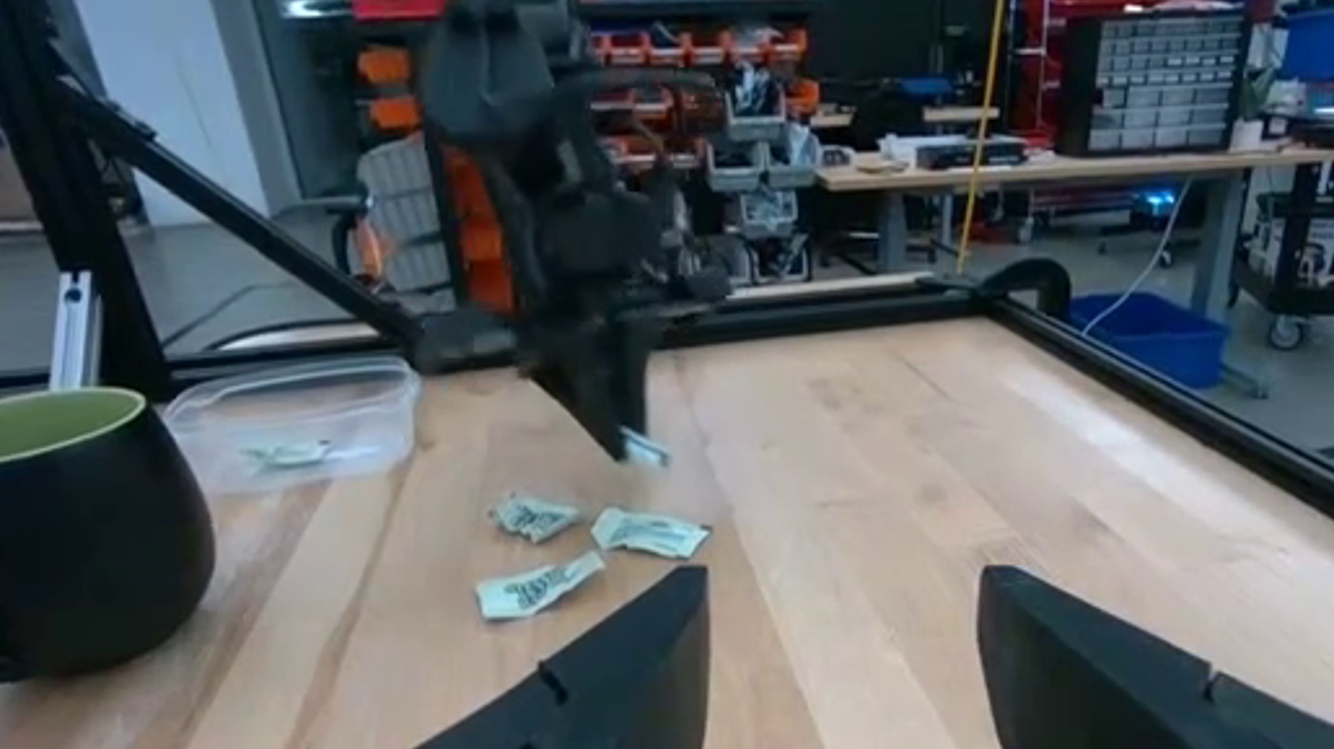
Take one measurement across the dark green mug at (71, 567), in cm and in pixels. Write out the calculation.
Actual span ≈ 12.3 cm
Endpoints: (71, 392), (71, 672)
Span in pixels = 672 - 392 = 280 px
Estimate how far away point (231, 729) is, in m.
0.326
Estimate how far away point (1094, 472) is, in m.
0.490
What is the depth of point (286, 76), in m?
4.767
